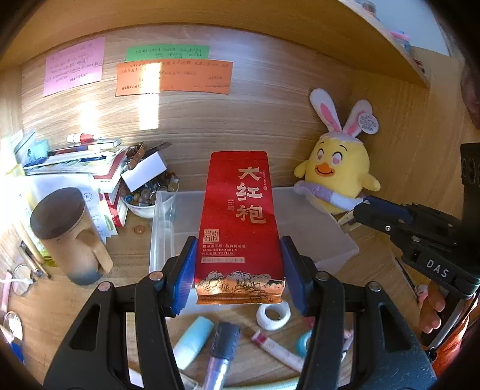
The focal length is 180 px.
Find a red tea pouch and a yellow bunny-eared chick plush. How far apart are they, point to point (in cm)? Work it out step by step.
Red tea pouch: pixel (239, 267), depth ≈ 10.5 cm
Yellow bunny-eared chick plush: pixel (335, 171), depth ≈ 32.9 cm
Gap across the image ≈ 21.1 cm
Depth gap = 32.9 − 10.5 = 22.4 cm
Distance = √(gap across the image² + depth gap²) = √(21.1² + 22.4²) = 30.8 cm
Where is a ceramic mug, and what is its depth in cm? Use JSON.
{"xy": [85, 253], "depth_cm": 15.5}
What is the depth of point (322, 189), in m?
0.331
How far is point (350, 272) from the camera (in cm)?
26.0
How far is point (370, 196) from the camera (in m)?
0.158
